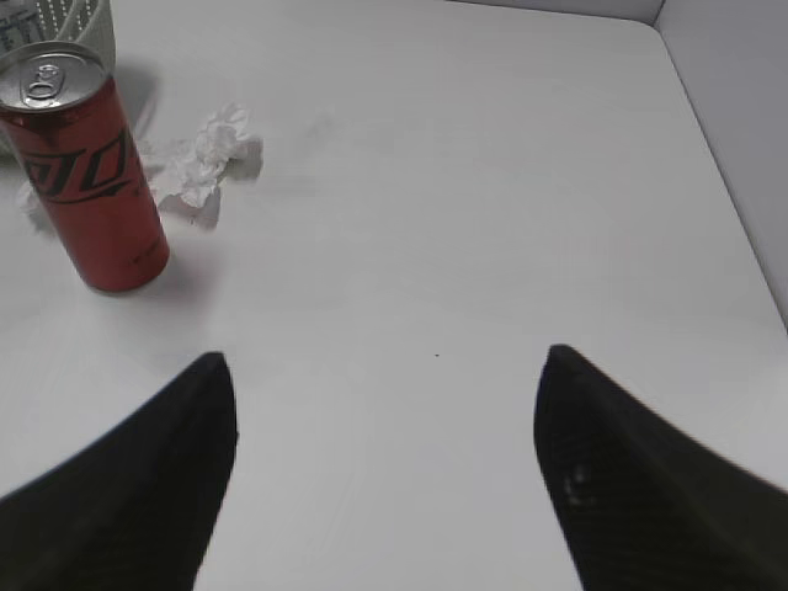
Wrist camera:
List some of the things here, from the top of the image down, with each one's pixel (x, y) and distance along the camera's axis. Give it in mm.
1. red soda can: [63, 118]; 272 mm
2. crumpled white tissue: [191, 172]; 425 mm

